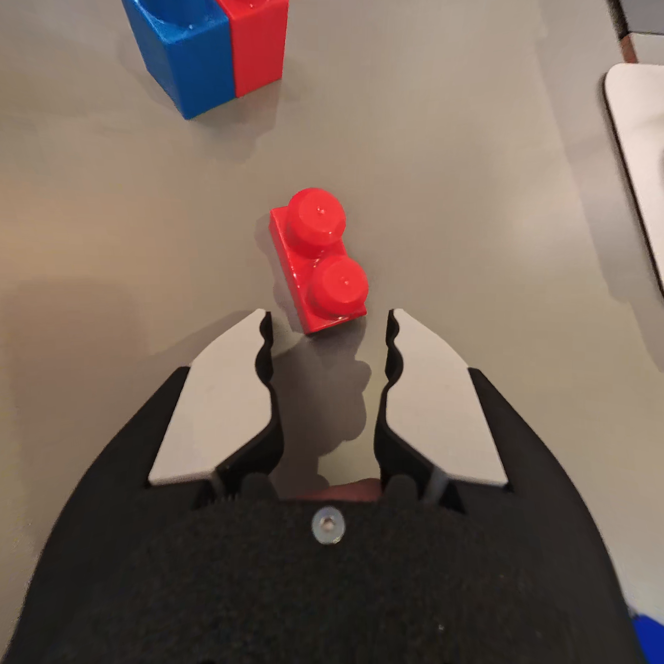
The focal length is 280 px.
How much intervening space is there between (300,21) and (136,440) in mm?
240

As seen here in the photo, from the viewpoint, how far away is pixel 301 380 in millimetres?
150

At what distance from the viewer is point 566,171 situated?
0.720 feet

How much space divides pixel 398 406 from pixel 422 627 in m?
0.043

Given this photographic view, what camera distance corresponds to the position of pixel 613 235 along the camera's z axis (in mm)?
227

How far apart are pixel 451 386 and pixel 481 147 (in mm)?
201

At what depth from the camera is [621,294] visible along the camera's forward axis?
0.222m

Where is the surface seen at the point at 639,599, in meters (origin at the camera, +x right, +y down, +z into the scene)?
(0.217, 0.188, 0.196)

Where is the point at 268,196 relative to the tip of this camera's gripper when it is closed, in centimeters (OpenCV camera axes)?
(-3.5, -6.6, 1.1)

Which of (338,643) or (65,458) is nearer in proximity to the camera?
(338,643)

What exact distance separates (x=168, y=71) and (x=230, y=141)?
3.6cm

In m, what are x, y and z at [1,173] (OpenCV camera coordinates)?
(-0.146, -0.070, 0.123)

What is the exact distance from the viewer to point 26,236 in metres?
0.123

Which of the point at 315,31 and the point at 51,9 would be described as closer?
the point at 51,9

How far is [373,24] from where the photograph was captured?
18.4 cm

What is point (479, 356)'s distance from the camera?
18.2cm

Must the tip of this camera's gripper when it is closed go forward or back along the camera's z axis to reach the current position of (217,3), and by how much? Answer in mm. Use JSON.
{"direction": "back", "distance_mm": 25}

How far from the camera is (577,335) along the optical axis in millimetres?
206

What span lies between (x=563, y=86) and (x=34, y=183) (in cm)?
36.5

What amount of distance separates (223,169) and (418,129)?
131 millimetres

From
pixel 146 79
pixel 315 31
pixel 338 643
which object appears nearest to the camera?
pixel 338 643

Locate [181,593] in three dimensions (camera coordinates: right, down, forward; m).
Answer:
(-0.022, 0.039, 0.041)

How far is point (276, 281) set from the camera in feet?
0.497

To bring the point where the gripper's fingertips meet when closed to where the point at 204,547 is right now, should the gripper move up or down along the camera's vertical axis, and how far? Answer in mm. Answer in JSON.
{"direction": "down", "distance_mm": 45}

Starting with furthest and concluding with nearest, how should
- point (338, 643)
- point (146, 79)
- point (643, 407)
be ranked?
1. point (643, 407)
2. point (146, 79)
3. point (338, 643)

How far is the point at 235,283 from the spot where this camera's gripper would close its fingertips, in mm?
52

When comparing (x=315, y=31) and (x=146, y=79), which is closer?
(x=146, y=79)
